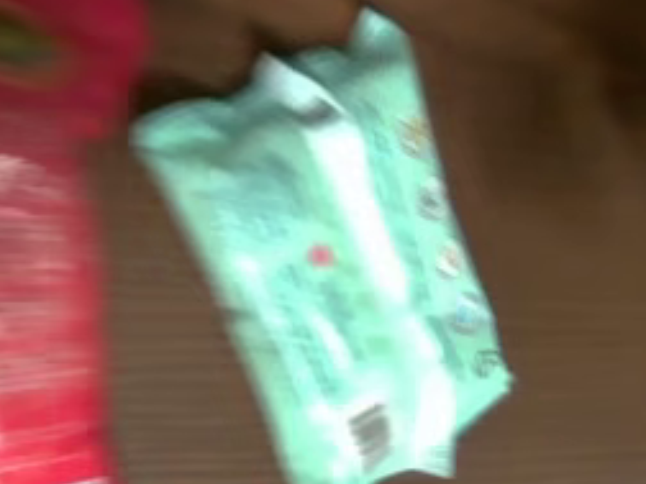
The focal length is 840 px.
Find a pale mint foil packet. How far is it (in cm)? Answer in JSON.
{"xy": [298, 175], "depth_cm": 21.3}
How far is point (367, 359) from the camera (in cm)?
23.0
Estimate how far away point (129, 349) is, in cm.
22.9
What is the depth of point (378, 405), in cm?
23.4
